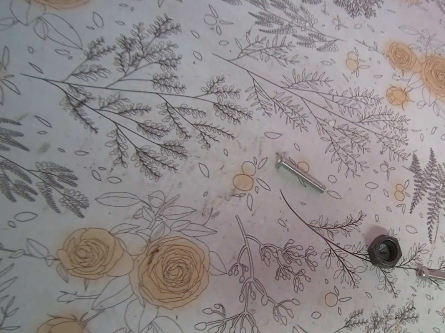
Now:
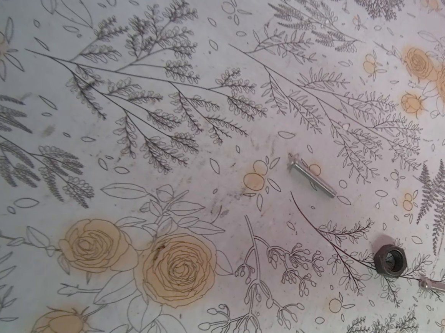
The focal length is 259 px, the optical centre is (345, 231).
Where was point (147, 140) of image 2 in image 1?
[137, 149]
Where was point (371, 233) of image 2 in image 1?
[364, 225]
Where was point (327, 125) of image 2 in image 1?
[313, 123]
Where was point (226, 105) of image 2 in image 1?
[213, 111]
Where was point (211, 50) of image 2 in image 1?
[195, 60]
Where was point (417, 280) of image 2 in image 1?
[414, 270]
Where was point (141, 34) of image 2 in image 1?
[128, 51]
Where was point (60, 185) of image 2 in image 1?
[57, 198]
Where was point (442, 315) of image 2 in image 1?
[442, 304]
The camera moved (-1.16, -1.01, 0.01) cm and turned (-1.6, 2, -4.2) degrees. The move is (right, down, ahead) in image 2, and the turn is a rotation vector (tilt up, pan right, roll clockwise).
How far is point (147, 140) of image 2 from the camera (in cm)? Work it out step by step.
Match in image 1: (137, 149)
Lens distortion: small, but non-square pixels can throw off triangulation
Depth by eye ≈ 15.1 cm
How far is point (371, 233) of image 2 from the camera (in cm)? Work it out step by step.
Match in image 1: (364, 225)
Lens distortion: small
Corrected for the turn = (364, 225) rotated by (1.6, -2, 4.2) degrees = (356, 219)
Disparity in x = 356 − 371 = -15 px
Pixels from centre = 356 − 345 = 11 px
Depth = (focal length × move right − pixels from centre × move ahead) / disparity = (259 × (-1.16) − 11 × 0.01) / (-15) = (-300.44 − 0.11) / (-15) = -300.55 / (-15) = 20.0 cm
